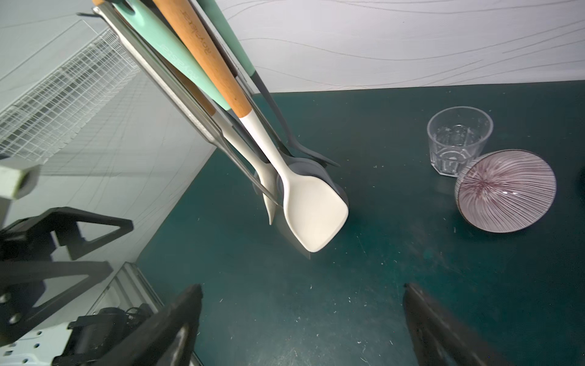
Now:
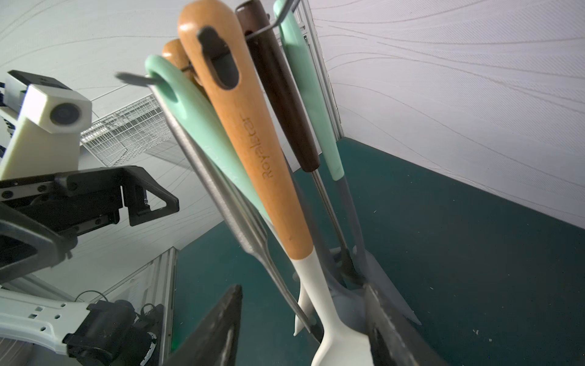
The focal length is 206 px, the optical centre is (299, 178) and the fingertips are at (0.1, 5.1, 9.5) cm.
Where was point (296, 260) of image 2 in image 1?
[244, 116]
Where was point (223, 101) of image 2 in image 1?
[167, 2]
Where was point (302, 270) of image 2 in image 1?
[251, 125]
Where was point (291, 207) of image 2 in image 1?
[228, 74]
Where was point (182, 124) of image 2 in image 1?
[140, 33]
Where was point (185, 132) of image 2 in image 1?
[143, 41]
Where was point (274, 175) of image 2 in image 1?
[211, 51]
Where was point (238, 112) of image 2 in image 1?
[178, 8]
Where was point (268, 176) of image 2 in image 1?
[208, 52]
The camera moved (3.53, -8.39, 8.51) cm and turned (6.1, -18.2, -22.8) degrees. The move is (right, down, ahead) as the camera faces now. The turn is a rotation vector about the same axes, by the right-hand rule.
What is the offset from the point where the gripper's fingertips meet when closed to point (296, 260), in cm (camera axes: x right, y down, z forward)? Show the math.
In image 1: (244, 116)
Lens distortion: small, but non-square pixels can throw off triangulation
Depth: about 13.0 cm
Right of the camera: about -0.2 cm
Down from the camera: about 4.8 cm
Offset = (right, down, depth) - fingertips = (-0.2, 4.8, 13.0) - (0.1, 5.1, 9.5) = (-0.3, -0.3, 3.5) cm
Would closing now pinch that exact spot? no
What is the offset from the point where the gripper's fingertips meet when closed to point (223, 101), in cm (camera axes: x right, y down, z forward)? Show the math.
In image 1: (167, 2)
Lens distortion: small, but non-square pixels can throw off triangulation
Depth: about 8.4 cm
Right of the camera: about -3.1 cm
Down from the camera: about -2.9 cm
Offset = (right, down, depth) - fingertips = (-3.1, -2.9, 8.4) - (0.1, 5.1, 9.5) = (-3.2, -8.0, -1.1) cm
Would closing now pinch that exact spot? no
